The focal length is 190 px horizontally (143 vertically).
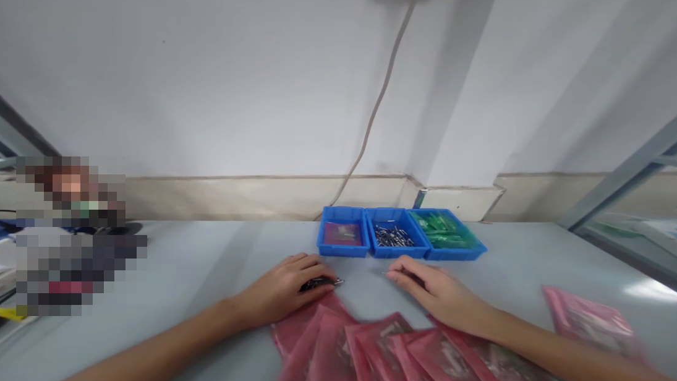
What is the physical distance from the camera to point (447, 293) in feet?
0.862

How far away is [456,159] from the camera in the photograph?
0.406 metres

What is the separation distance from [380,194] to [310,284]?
12.86 inches

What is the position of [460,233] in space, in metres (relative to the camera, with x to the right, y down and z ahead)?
(0.240, 0.113, 0.403)

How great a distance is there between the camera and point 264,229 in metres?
0.454

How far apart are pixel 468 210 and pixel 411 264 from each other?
11.45 inches

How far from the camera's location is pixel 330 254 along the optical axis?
37.7 centimetres

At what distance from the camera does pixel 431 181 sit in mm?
441

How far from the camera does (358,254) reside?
14.64 inches

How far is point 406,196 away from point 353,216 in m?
0.177

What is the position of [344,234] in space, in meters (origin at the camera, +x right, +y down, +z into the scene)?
(0.013, 0.129, 0.434)

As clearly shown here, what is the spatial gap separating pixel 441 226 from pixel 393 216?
0.106m

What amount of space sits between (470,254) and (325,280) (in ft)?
0.892

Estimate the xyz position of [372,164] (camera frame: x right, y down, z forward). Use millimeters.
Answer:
(83, -86, 489)

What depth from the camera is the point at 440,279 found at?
0.887 feet

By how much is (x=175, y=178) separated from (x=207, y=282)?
1.164 feet

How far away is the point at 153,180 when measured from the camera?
0.487 m

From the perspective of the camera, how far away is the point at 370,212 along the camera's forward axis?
1.536 feet
